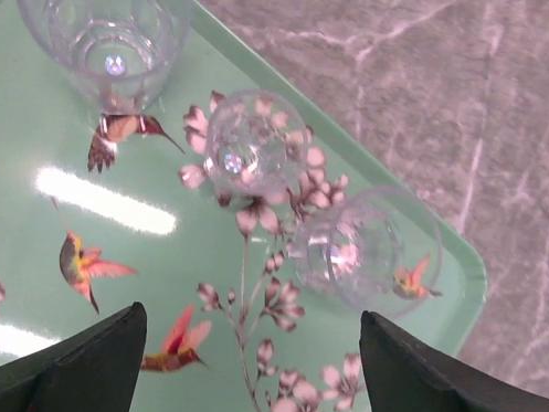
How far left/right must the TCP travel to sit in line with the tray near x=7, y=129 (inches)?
Left by 6.7 inches

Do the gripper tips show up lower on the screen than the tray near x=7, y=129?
Yes

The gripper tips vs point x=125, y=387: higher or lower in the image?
Higher

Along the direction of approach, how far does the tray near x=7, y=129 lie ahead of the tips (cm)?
Roughly 16.8 centimetres

